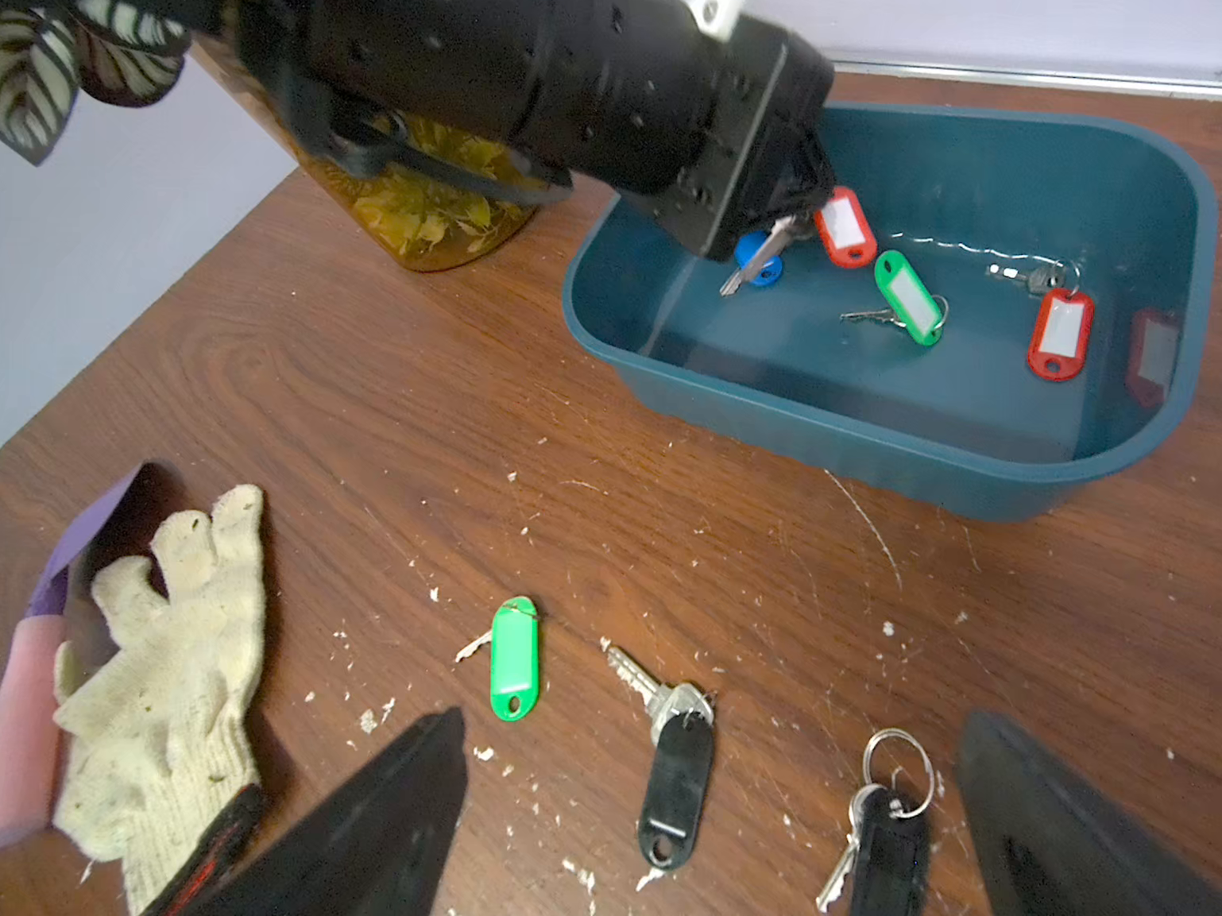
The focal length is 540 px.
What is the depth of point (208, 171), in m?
0.534
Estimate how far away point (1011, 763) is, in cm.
8.0
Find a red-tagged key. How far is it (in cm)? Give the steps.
Position in the image: (1060, 342)
Opposite edges: (1050, 379), (1074, 292)
Size in the image = √((1074 - 1050)² + (379 - 292)²) = 90 px
Physical size ≈ 4.2 cm
Distance from the camera = focal length × physical size / size in the image = 540 × 4.2 / 90 = 25.2 cm
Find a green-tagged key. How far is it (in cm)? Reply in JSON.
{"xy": [515, 623], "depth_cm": 25.5}
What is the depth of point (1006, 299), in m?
0.272
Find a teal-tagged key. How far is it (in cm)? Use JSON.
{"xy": [906, 295], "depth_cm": 26.3}
